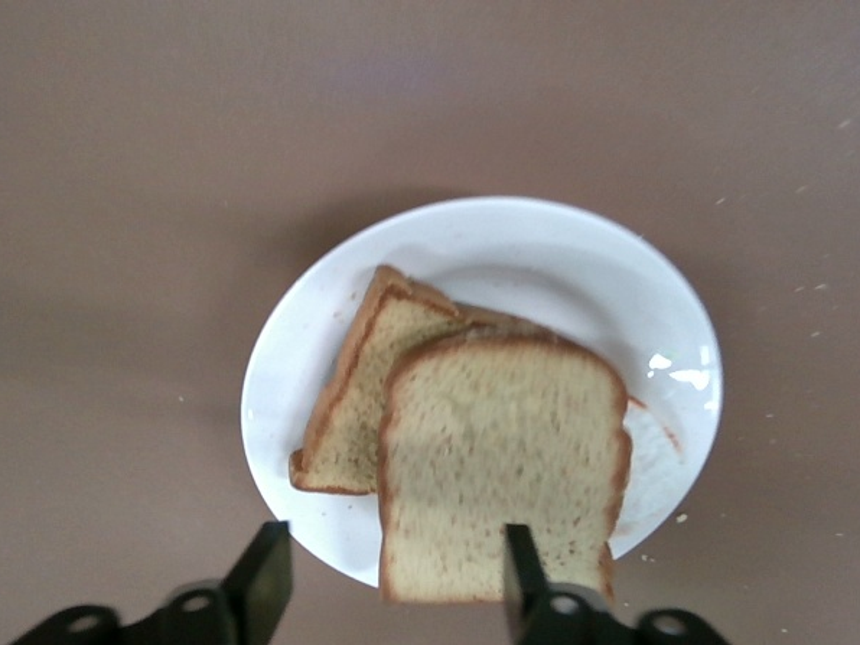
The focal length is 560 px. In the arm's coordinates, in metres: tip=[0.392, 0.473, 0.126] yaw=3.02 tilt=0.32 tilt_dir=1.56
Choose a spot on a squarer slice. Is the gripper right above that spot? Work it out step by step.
Squarer slice: pixel (351, 411)
Going straight down, the gripper lands at: (402, 417)
Offset right in the picture ≈ -0.022 m
Offset up in the picture ≈ -0.006 m
Picture right, in the arm's axes = (cos(yaw), sin(yaw)) = (cos(3.02), sin(3.02)) = (-0.993, 0.121)
Picture up, in the arm's axes = (-sin(yaw), cos(yaw)) = (-0.121, -0.993)
Move = offset right · picture right + offset up · picture up = -0.022 · (-0.993, 0.121) + (-0.006) · (-0.121, -0.993) = (0.023, 0.003) m
Target = tip + move = (0.392, 0.473) + (0.023, 0.003) = (0.415, 0.476) m
Length of the move = √(0.023² + 0.003²) = 0.023 m
Lined up (within 0.02 m)? 0.023 ≥ 0.02, so no
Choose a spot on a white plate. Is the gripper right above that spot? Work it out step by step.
White plate: pixel (550, 238)
Going straight down, the gripper lands at: (402, 417)
Offset right in the picture ≈ 0.063 m
Offset up in the picture ≈ 0.067 m
Picture right, in the arm's axes = (cos(yaw), sin(yaw)) = (cos(3.02), sin(3.02)) = (-0.993, 0.121)
Picture up, in the arm's axes = (-sin(yaw), cos(yaw)) = (-0.121, -0.993)
Move = offset right · picture right + offset up · picture up = 0.063 · (-0.993, 0.121) + 0.067 · (-0.121, -0.993) = (-0.071, -0.059) m
Target = tip + move = (0.392, 0.473) + (-0.071, -0.059) = (0.321, 0.414) m
Length of the move = √((-0.071)² + (-0.059)²) = 0.092 m
Lined up (within 0.02 m)? 0.092 ≥ 0.02, so no
